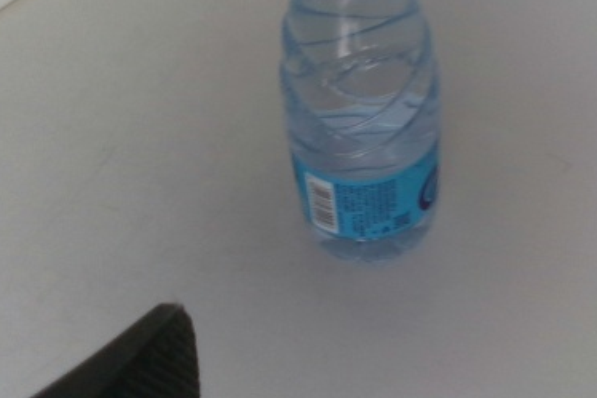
Could you tell me how far to the left or right the bottle @ (x=358, y=71) is from the fingers? (Unit: meters) Answer: 0.013 m to the left
vertical gripper-frame offset to the bottle @ (x=358, y=71)? (Unit: meters) Answer: 0.013 m up
From the fingertips, how far forward (along the gripper axis) is the bottle @ (x=358, y=71)? (Unit: meters) Answer: 0.154 m
